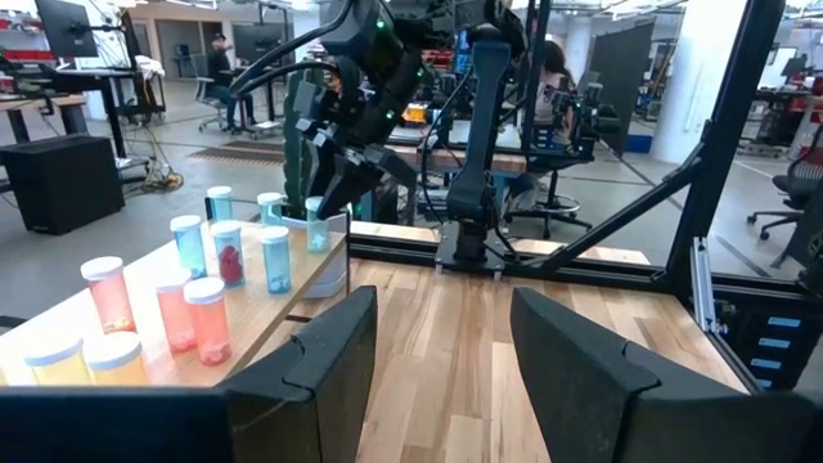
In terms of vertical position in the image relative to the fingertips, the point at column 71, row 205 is further up.
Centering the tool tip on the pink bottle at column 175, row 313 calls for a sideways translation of 188 millimetres to the left.
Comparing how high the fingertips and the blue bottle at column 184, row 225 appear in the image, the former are lower.
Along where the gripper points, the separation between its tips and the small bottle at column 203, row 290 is 163 millimetres.
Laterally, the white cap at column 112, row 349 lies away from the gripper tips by 176 millimetres to the left.
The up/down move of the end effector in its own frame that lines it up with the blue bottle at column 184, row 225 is 72 millimetres down.
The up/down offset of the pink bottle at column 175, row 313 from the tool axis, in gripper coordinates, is 104 millimetres down.
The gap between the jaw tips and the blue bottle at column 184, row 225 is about 371 millimetres.
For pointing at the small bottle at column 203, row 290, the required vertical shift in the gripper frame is down.
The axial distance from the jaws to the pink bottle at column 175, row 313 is 172 millimetres.
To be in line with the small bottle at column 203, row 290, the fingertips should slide 158 millimetres to the left.
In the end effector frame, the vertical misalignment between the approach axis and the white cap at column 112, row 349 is 81 millimetres down.
